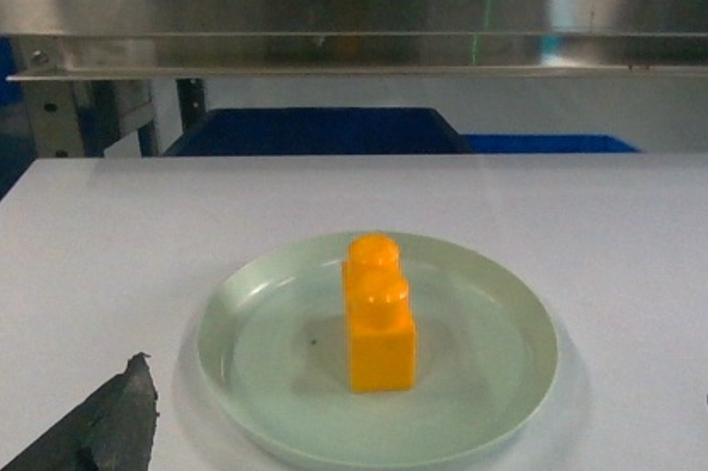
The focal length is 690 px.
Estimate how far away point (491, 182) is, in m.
0.545
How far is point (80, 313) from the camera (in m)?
0.389
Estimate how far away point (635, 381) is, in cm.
35.1
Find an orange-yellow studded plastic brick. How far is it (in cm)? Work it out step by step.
Position in the image: (376, 288)
Endpoints: (374, 234), (385, 390)
Span in the image = √((385 − 374)² + (390 − 234)²) = 156 px
True span ≈ 7.3 cm
Distance from the camera = focal length × true span / span in the image = 690 × 7.3 / 156 = 32.3 cm
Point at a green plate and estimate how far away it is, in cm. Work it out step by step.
Position in the image: (271, 335)
Endpoints: (199, 357), (557, 357)
Span in the image = 557 − 199 = 358 px
True span ≈ 17.1 cm
Distance from the camera = focal length × true span / span in the image = 690 × 17.1 / 358 = 33.0 cm
